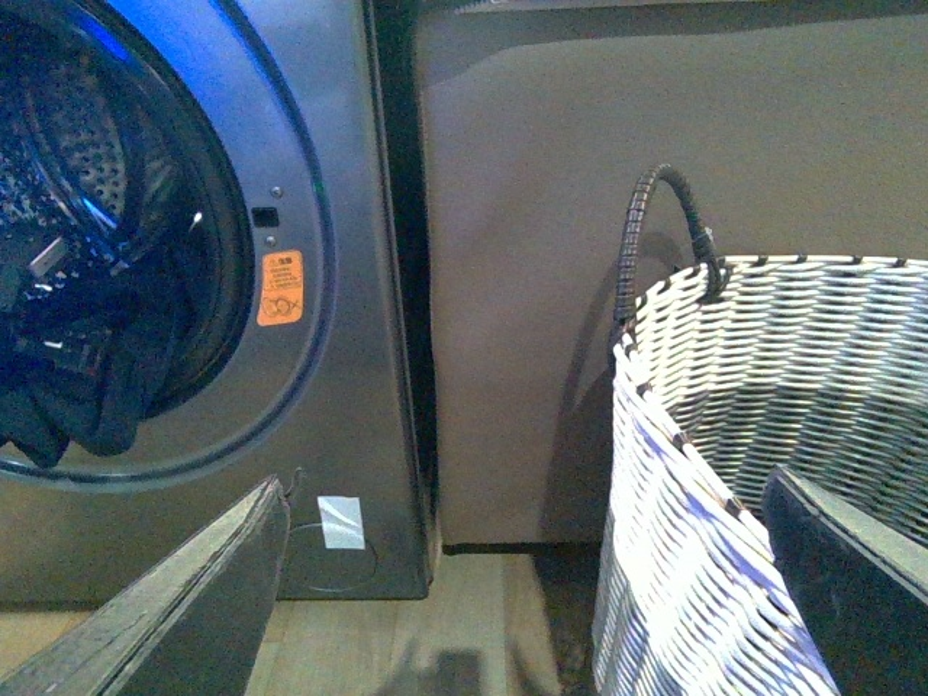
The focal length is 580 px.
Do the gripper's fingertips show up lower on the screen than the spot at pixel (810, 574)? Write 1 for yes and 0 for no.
0.
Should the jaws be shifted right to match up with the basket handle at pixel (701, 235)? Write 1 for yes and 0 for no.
1
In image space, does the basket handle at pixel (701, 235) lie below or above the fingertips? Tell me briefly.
In the photo, the basket handle at pixel (701, 235) is above the fingertips.
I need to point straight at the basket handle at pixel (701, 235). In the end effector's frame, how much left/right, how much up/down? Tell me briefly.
Go 15.8 cm to the right and 6.1 cm down.
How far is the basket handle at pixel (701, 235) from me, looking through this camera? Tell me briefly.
40.7 cm.
